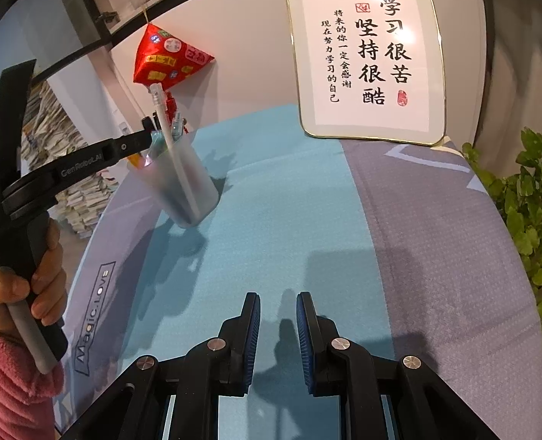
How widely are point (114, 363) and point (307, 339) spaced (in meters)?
0.230

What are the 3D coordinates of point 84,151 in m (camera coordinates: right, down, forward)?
(-0.107, -0.042, 0.100)

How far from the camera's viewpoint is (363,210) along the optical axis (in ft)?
0.689

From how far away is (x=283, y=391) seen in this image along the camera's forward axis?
132mm

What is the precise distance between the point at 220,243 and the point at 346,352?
0.609 feet

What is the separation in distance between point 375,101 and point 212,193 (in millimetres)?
228

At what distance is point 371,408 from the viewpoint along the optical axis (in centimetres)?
4.2

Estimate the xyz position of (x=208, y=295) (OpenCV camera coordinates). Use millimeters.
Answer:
(-57, 67, 201)

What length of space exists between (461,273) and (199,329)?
8.88 inches

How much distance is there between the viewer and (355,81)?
245mm

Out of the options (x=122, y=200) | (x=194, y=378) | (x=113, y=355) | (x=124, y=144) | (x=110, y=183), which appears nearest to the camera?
(x=194, y=378)

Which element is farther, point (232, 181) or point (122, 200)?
point (122, 200)

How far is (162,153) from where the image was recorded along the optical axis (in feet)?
0.668

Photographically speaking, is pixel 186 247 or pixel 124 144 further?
pixel 186 247

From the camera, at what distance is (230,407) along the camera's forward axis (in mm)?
130

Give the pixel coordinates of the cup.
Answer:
(188, 190)

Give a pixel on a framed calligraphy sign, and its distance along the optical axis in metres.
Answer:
(369,61), 0.224 metres

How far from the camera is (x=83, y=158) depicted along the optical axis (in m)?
0.101

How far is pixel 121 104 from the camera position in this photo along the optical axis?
21.70 inches
